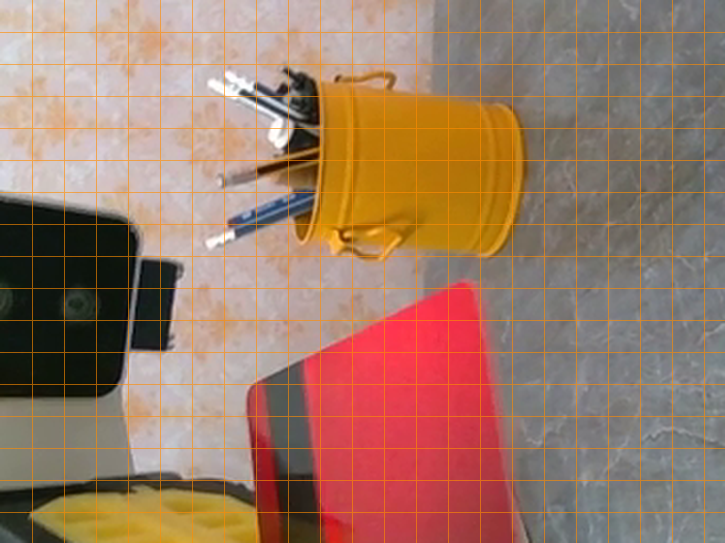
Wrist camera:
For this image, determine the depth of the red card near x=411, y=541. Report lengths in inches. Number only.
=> 4
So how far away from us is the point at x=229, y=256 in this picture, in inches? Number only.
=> 26
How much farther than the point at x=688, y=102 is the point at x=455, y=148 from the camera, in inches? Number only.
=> 5
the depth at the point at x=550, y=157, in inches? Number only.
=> 17
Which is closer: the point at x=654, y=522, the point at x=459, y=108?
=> point at x=654, y=522
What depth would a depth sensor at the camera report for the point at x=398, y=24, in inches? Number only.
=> 28
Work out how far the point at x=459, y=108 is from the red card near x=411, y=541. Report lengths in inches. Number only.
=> 16
